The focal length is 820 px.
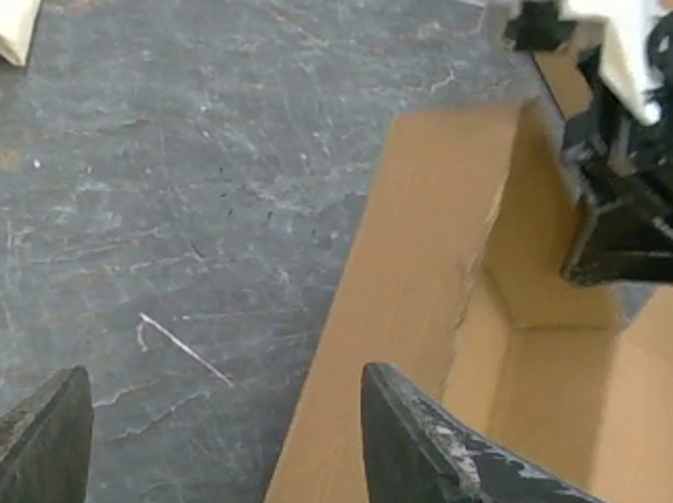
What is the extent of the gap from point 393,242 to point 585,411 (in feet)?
0.606

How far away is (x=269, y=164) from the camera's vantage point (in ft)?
1.896

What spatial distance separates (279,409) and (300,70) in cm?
29.1

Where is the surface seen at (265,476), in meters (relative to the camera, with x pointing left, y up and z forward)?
(0.040, -0.124, 0.447)

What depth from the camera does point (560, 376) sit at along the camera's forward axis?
18.46 inches

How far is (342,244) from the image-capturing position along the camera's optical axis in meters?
0.564

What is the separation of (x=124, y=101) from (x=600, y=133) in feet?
1.133

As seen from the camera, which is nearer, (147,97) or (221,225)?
(221,225)

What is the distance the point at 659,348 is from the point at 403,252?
0.225m

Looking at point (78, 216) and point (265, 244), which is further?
point (265, 244)

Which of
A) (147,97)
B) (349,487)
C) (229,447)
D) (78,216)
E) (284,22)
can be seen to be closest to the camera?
(349,487)

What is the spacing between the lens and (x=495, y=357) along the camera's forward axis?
0.482m

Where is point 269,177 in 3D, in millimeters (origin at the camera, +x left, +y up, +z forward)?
(48, 52, 571)

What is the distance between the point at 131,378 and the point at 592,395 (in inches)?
9.88

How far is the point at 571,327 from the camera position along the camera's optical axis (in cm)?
47.1

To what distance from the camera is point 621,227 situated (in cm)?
36.7

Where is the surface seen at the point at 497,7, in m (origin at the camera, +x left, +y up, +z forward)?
(-0.056, 0.087, 0.303)

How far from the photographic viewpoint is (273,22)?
2.189ft

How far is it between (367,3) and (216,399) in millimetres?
415

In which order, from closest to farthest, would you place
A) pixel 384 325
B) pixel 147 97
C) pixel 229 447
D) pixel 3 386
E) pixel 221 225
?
pixel 384 325, pixel 3 386, pixel 229 447, pixel 221 225, pixel 147 97

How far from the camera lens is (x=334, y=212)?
1.893 ft

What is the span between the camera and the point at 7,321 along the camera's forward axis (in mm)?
434

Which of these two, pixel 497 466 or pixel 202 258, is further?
pixel 202 258
